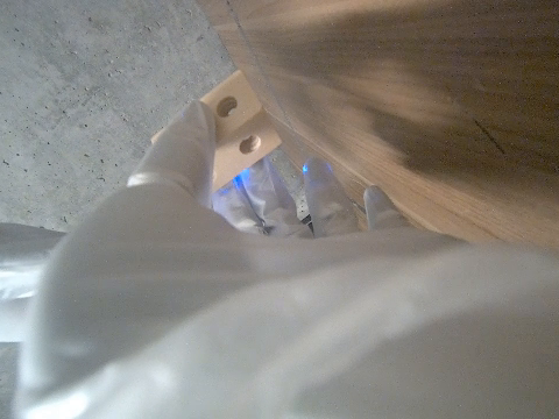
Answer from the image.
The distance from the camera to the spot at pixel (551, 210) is 0.116 metres.
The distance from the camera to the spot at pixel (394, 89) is 0.167 metres.
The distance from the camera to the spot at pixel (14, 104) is 0.520 metres.
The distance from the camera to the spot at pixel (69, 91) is 0.539 metres.
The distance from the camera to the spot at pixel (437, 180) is 0.183 metres.
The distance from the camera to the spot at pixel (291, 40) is 0.261 metres.
